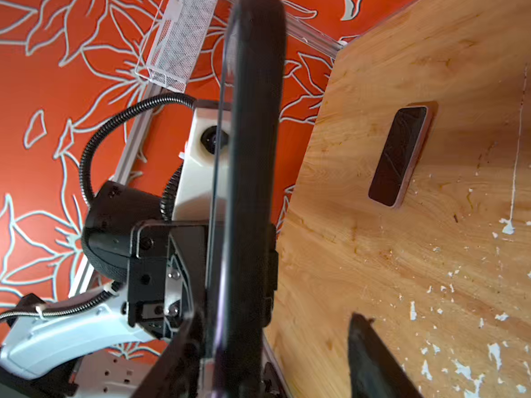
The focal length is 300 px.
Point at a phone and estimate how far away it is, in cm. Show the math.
Location: (407, 135)
Edge pixels: (382, 204), (418, 105)
Size in pixels = √((418 - 382)² + (204 - 105)²) = 105 px
True size ≈ 15.0 cm
Depth = focal length · true size / size in pixels = 300 · 15.0 / 105 = 42.9 cm
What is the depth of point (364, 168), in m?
0.554
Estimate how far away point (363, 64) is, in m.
0.693
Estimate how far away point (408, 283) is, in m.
0.379
